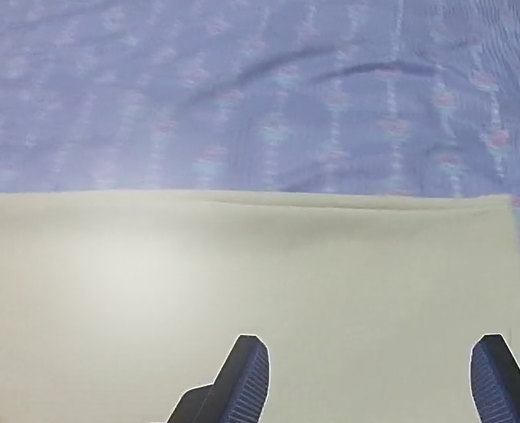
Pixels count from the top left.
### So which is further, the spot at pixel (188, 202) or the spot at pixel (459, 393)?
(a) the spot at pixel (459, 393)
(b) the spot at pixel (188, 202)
b

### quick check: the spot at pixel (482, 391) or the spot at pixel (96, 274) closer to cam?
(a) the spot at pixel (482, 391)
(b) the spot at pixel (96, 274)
a

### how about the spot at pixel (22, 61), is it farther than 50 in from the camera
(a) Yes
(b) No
b

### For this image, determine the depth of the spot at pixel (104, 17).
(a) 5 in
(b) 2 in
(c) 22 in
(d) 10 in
c

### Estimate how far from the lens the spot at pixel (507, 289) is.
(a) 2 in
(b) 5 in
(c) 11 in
c

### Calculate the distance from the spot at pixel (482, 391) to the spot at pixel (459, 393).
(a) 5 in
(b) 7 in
b

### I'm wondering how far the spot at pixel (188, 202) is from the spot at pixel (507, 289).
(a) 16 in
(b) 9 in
b

